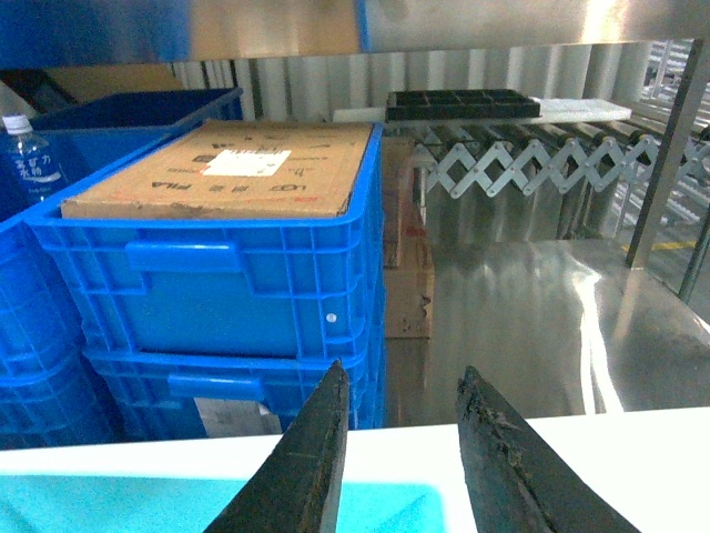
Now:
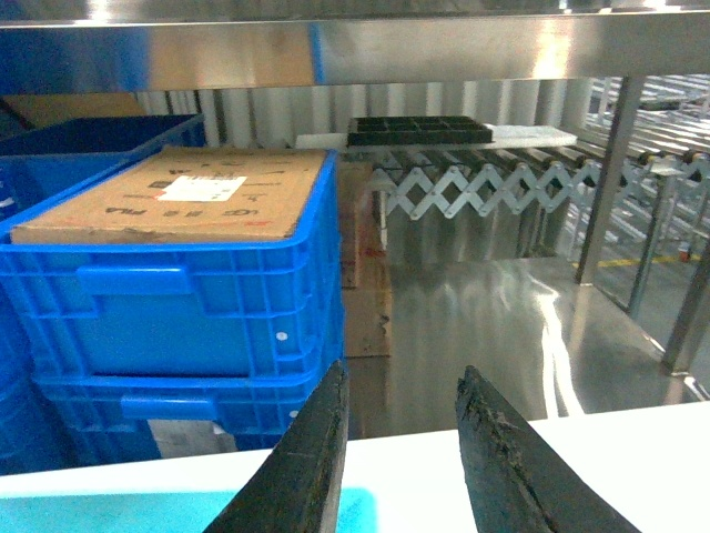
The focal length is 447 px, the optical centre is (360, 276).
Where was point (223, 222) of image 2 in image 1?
[271, 198]
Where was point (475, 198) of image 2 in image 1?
[519, 175]
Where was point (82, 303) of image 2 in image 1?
[131, 279]
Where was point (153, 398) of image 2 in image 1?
[200, 376]
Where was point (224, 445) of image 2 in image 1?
[269, 426]
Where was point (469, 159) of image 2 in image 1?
[514, 134]
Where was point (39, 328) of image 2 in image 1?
[89, 303]
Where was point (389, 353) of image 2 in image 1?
[429, 335]
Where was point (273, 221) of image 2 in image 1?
[323, 197]
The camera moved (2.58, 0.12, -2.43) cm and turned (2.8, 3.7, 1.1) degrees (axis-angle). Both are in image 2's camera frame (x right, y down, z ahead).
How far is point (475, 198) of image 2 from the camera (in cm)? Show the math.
In image 1: (519, 175)
Lens distortion: small
Corrected for the turn = (519, 175) rotated by (-2.8, -3.7, -1.1) degrees = (484, 197)
Shift in x = 484 − 475 = 9 px, too small to triangulate
Depth by eye ≈ 139.1 cm
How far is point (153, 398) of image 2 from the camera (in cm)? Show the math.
In image 1: (200, 376)
Lens distortion: small
Corrected for the turn = (200, 376) rotated by (-2.8, -3.7, -1.1) degrees = (167, 406)
Shift in x = 167 − 153 = 14 px
Pixels from centre = 167 − 360 = -193 px
Depth = (focal length × move right − pixels from centre × move ahead) ÷ shift = (447 × 2.58 − (-193) × (-2.43)) ÷ 14 = (1153.26 − 468.99) ÷ 14 = 684.27 ÷ 14 = 48.9 cm
